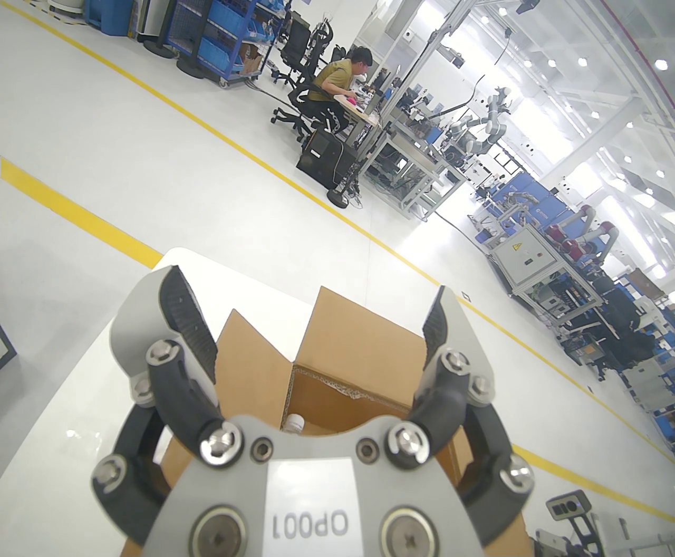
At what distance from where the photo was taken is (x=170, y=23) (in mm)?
2439

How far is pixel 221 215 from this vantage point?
1626 mm

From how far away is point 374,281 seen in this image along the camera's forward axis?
6.945 ft

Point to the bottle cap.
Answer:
(293, 422)

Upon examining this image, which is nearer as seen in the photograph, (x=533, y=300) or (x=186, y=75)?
(x=186, y=75)

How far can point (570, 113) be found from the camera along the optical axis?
17.341ft

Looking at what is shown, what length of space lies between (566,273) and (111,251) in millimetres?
5720

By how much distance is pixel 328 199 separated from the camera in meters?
2.613

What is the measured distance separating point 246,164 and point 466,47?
6.167 metres

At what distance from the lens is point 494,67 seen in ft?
17.002

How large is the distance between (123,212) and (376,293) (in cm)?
172.6

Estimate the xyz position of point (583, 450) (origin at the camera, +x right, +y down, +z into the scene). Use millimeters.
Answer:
(2673, 1790, 2287)

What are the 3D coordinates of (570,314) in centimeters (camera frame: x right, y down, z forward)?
(399.3, 63.1, 379.8)

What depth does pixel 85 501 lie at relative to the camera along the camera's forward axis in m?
0.260

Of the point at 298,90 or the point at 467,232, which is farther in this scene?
the point at 467,232

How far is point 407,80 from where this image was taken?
118.87 inches

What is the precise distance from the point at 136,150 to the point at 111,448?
1862 millimetres

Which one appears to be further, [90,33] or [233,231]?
[90,33]
